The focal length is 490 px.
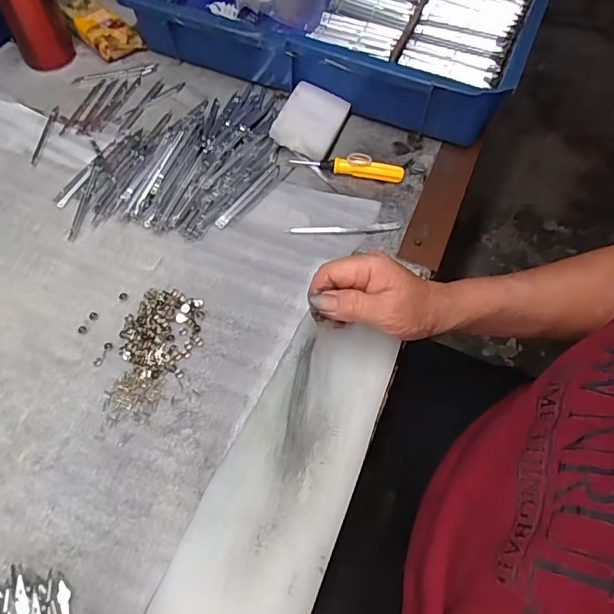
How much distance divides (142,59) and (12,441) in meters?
0.431

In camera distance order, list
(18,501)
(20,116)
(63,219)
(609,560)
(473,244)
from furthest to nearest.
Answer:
(473,244) → (20,116) → (63,219) → (18,501) → (609,560)

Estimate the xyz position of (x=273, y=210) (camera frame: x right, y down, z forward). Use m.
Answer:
(-0.032, -0.093, 0.463)

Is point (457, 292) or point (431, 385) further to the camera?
point (431, 385)

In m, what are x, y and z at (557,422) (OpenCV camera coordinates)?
(0.136, 0.062, 0.272)

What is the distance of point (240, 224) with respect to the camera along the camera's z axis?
44.9cm

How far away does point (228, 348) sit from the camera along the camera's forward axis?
397mm

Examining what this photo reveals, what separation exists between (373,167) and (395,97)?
0.227ft

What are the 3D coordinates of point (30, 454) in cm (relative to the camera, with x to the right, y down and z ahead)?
(-20.0, 10.6, 35.6)

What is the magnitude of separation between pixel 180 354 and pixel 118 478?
9.9 centimetres

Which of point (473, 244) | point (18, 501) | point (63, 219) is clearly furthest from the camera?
point (473, 244)

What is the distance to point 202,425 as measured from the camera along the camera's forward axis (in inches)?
14.39

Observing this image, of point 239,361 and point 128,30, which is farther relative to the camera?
point 128,30

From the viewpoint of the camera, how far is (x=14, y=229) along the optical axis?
43.9 centimetres

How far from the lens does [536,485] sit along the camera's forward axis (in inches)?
10.55

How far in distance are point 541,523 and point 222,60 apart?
507mm

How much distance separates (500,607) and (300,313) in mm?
232

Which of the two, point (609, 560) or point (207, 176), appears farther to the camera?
point (207, 176)

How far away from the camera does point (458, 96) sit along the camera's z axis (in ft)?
1.408

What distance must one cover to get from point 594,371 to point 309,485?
0.193 metres

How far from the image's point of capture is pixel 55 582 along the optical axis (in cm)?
31.7

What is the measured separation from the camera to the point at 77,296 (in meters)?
0.412

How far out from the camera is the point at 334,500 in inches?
13.47
